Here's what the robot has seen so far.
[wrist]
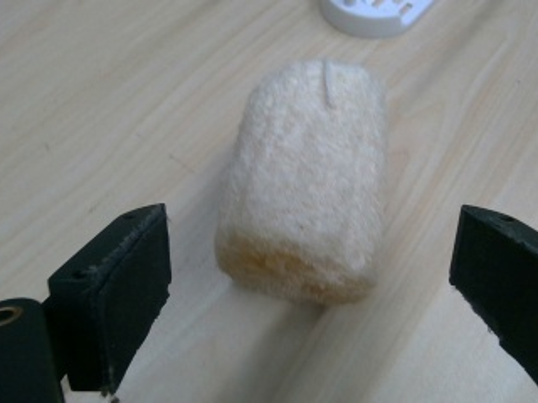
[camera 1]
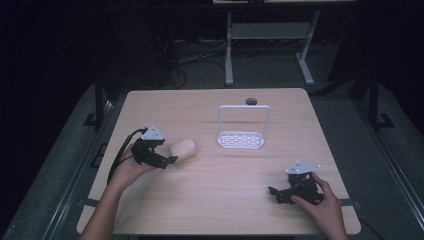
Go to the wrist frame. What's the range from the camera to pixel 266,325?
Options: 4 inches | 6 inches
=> 6 inches
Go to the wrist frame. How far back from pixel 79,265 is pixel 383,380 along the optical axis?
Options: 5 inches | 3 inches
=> 3 inches
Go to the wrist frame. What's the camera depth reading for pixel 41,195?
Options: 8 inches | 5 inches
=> 8 inches
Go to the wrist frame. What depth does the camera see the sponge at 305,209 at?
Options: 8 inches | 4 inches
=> 4 inches
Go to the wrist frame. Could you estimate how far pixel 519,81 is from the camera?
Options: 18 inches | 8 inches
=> 8 inches
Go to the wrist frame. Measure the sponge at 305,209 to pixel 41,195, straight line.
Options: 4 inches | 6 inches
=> 6 inches
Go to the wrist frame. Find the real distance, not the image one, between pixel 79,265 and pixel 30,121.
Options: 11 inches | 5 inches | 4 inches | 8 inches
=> 8 inches
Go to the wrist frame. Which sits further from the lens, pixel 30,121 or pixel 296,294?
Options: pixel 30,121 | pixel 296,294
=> pixel 30,121
